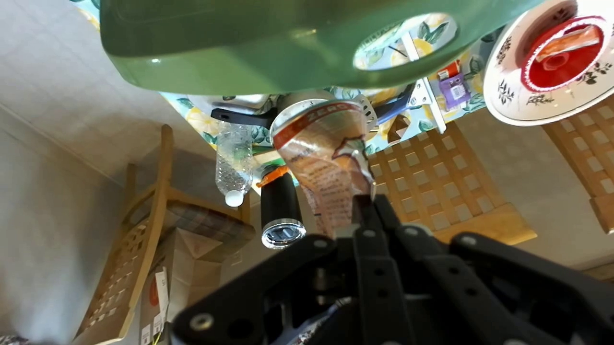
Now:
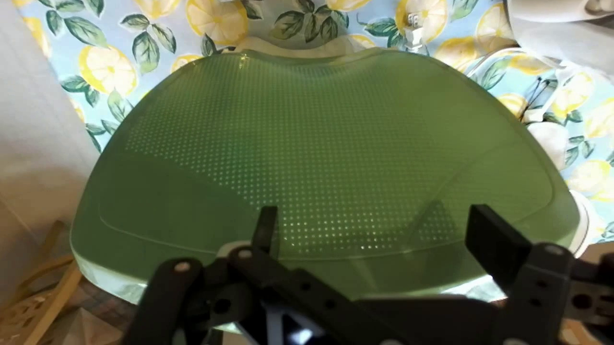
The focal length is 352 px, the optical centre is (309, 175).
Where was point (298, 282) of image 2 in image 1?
on the gripper
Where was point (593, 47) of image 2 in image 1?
out of view
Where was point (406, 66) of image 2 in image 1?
out of view
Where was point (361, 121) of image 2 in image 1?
out of view
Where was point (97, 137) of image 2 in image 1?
hidden
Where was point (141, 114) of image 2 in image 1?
out of view
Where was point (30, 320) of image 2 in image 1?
[141, 243]
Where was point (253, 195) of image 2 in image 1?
out of view
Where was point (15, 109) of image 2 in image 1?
[49, 69]
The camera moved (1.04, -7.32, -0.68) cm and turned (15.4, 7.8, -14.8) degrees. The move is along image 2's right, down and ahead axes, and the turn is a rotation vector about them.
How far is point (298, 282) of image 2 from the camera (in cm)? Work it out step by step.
In image 1: it moves with the camera, so can't triangulate
Depth ~ 9.3 cm
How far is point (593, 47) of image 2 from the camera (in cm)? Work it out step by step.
In image 1: out of view, so can't triangulate
Depth ~ 35.8 cm
